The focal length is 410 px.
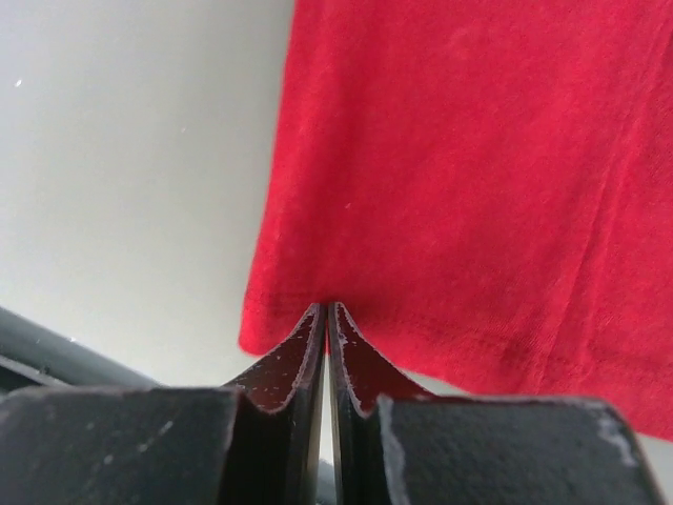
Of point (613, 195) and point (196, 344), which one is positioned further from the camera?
point (196, 344)

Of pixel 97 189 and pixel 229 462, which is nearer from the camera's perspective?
pixel 229 462

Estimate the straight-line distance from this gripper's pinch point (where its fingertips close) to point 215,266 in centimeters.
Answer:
4.7

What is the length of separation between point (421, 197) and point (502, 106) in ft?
0.122

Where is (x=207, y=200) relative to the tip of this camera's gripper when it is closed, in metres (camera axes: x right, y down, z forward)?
(-0.044, -0.041, 0.003)

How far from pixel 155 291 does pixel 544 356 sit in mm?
146

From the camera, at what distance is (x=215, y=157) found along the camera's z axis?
0.148 metres

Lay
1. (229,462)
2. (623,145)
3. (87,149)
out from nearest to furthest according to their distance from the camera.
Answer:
(229,462) → (623,145) → (87,149)

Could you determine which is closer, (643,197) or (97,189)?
(643,197)

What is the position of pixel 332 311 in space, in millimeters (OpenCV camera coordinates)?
(-1, 18, 136)

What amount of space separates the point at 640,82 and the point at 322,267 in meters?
0.112

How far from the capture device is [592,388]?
0.139 meters

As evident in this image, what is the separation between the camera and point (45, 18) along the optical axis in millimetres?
143

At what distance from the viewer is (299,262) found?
5.59 inches

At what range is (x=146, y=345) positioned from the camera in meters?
0.171

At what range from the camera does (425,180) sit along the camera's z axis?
13.5cm

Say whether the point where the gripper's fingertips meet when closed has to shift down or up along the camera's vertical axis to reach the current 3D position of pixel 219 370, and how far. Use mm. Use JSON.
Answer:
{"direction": "down", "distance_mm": 27}

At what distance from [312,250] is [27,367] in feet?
0.486

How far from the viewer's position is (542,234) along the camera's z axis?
0.133 meters

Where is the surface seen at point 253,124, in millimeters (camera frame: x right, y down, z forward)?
(-29, -46, 143)

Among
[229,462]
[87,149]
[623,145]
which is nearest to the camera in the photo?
[229,462]

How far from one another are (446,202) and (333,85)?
52 mm

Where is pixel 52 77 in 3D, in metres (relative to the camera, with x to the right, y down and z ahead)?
(-0.103, -0.065, 0.148)

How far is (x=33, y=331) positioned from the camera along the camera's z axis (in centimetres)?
17.8

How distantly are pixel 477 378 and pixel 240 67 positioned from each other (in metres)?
0.135

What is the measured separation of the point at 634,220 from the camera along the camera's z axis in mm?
130

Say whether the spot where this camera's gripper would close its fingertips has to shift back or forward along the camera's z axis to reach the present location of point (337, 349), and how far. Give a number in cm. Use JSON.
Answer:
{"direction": "back", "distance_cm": 4.9}
